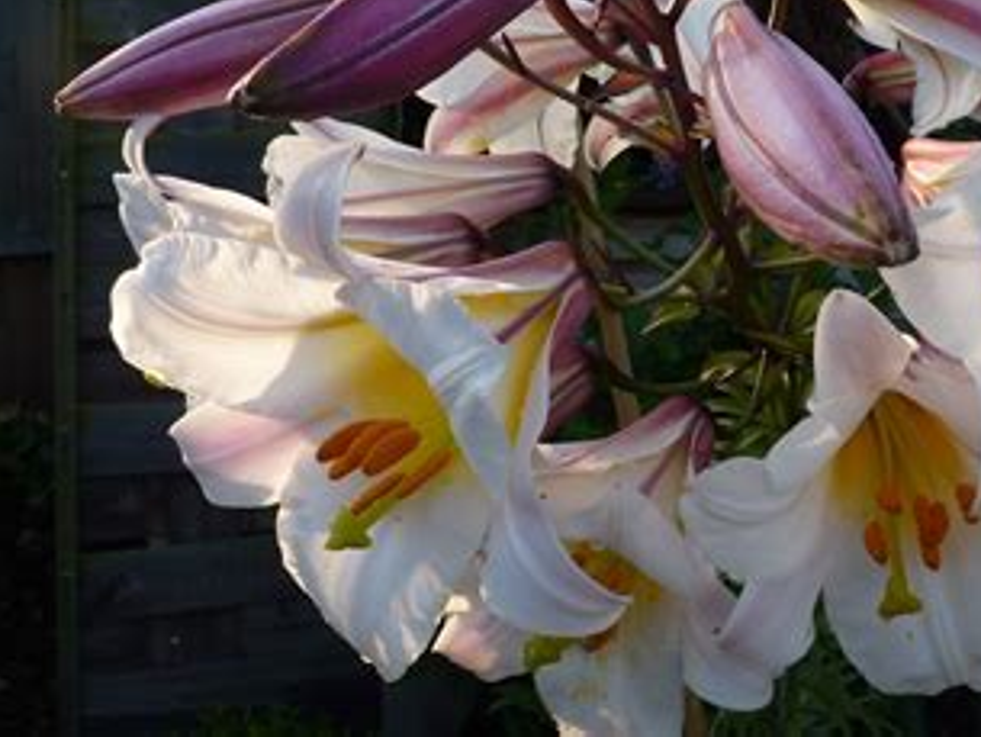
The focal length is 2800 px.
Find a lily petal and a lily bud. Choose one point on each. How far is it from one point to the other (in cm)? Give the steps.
Lily petal: pixel (387, 568), depth ≈ 87.0 cm
Lily bud: pixel (204, 49), depth ≈ 83.8 cm
Offset in the image plane ≈ 16.6 cm
Depth offset = 87.0 - 83.8 = 3.2 cm
Total distance = √(offset in the image plane² + depth offset²) = √(16.6² + 3.2²) = 16.9 cm
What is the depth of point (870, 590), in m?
0.889
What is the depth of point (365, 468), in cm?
87.2
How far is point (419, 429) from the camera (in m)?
0.887
